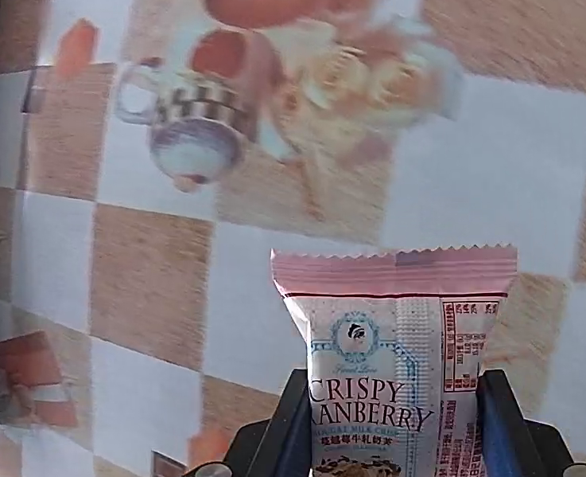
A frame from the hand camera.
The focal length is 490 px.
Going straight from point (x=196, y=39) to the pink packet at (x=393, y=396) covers 18 cm.
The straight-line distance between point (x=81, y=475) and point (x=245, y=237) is 19 cm.
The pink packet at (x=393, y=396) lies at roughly 11 cm from the camera.
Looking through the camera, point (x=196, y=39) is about 21 cm away.
